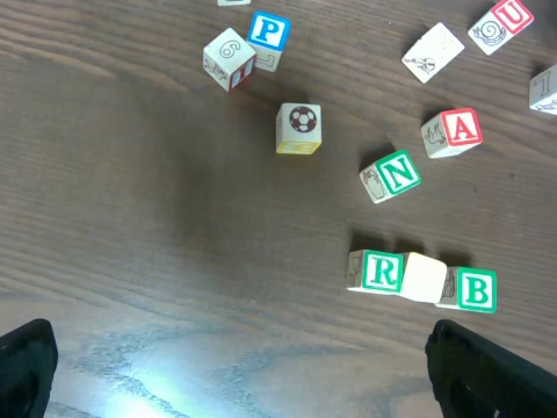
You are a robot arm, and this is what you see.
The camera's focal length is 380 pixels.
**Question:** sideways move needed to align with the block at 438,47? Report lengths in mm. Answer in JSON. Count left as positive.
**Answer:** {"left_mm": -164}

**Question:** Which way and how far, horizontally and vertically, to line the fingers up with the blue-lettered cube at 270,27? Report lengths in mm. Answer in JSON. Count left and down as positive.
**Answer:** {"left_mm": -26, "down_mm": -71}

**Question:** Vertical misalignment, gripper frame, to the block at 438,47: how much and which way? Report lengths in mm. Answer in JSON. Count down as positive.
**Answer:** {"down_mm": -57}

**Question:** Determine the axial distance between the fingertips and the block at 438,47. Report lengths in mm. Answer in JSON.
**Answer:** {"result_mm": 264}

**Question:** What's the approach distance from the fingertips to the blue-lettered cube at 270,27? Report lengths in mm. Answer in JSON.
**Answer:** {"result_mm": 258}

